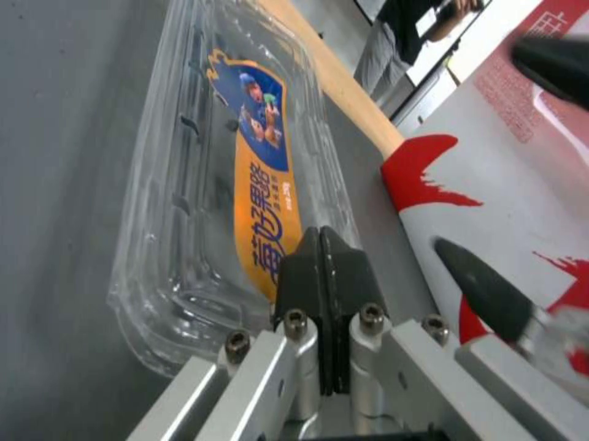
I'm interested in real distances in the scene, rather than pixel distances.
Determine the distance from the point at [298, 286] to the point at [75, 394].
0.071 meters

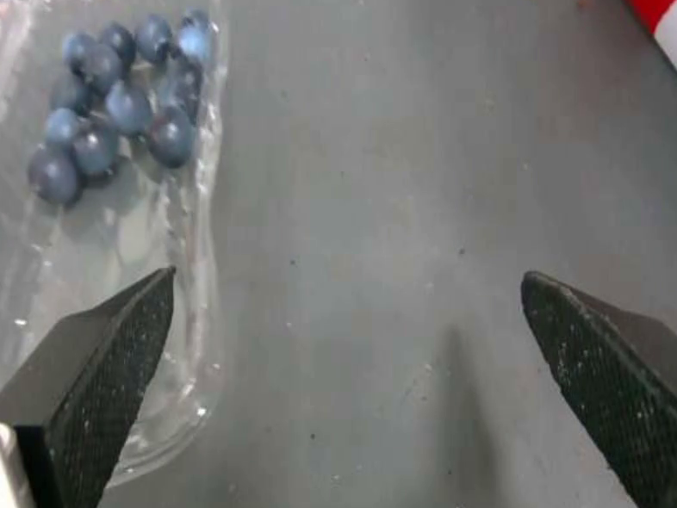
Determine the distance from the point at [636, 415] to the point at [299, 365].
0.093 meters

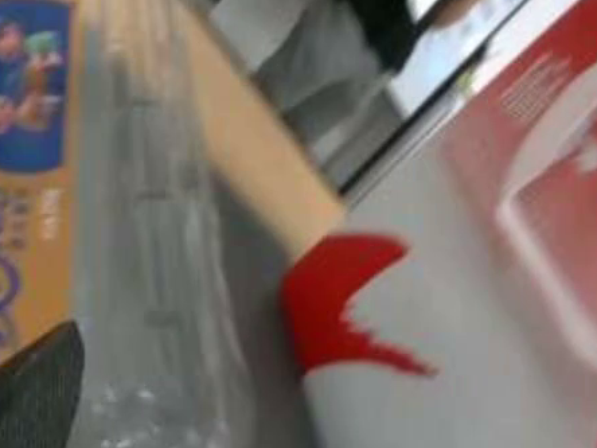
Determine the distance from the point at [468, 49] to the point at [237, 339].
3.087 meters

